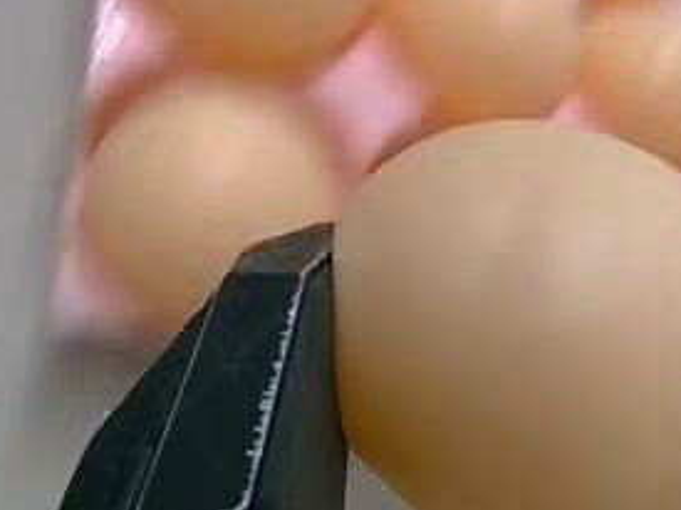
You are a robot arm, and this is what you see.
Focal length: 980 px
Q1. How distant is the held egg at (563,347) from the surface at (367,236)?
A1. 2 centimetres

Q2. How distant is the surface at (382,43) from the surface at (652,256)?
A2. 10 centimetres

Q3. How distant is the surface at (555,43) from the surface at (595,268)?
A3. 11 centimetres

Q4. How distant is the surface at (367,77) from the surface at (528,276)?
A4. 10 centimetres

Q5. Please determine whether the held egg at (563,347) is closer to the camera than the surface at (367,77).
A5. yep

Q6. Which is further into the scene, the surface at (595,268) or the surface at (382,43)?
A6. the surface at (382,43)

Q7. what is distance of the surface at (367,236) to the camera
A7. 9 centimetres

